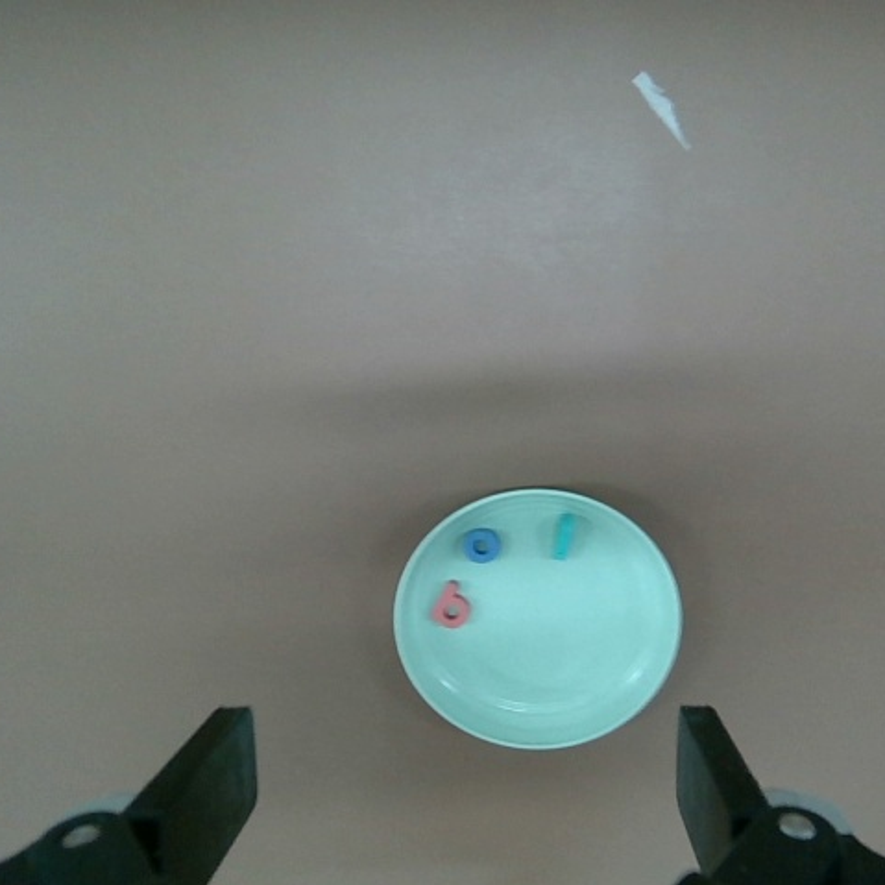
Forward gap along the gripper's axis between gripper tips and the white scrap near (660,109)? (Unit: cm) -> Around 30cm forward.
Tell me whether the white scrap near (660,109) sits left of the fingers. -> No
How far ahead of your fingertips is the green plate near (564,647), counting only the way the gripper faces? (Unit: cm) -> 35cm.
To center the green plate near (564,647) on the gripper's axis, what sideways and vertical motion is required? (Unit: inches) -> Move 2in right and 4in down.
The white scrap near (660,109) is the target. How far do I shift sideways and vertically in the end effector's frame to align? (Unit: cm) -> You'd move 10cm right and 25cm up.
